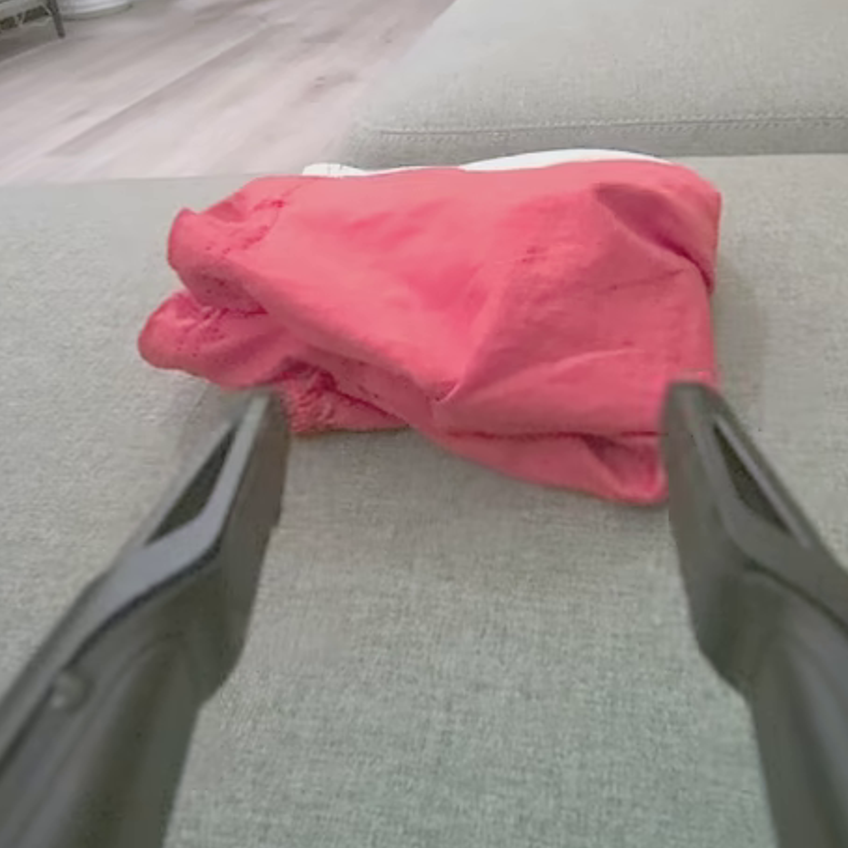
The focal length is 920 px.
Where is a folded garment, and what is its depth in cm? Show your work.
Pixel: (460, 312)
Opposite edges: (171, 231), (713, 347)
Apparent size = sqrt((713 - 171)^2 + (347 - 231)^2) = 554 px
True size ≈ 15.0 cm
Depth = focal length * true size / apparent size = 920 * 15.0 / 554 = 24.9 cm
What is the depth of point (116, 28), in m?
3.16
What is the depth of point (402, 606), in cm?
22.2
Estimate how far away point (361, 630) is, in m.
0.22
